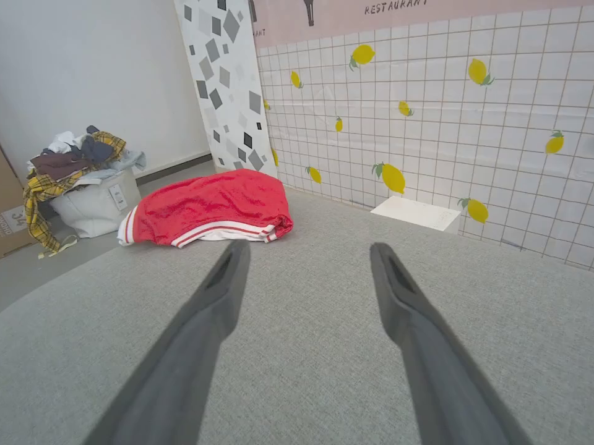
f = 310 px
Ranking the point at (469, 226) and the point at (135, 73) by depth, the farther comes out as the point at (135, 73).
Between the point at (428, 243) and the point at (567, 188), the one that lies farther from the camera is the point at (567, 188).
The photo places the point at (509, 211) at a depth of 0.768m.
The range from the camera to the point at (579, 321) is 0.245m.
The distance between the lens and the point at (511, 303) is 0.271m.
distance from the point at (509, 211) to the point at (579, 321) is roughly 0.617m
